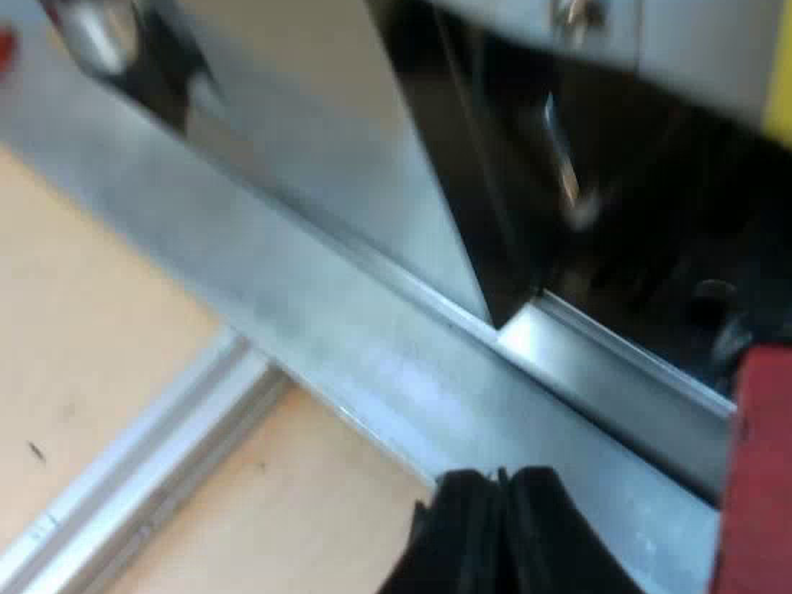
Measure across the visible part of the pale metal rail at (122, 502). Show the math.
Actual size: about 3.6 cm
Opposite edges: (86, 469), (154, 531)
Apparent size = sqrt((154 - 86)^2 + (531 - 469)^2) = 92 px
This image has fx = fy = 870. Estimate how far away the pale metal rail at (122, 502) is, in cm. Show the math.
Depth = focal length * actual size / apparent size = 870 * 3.6 / 92 = 34.0 cm
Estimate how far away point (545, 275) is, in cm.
31.7
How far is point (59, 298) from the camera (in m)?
0.41
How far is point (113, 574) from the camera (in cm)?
34.8
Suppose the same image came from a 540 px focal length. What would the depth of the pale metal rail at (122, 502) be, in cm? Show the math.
Depth = focal length * actual size / apparent size = 540 * 3.6 / 92 = 21.1 cm
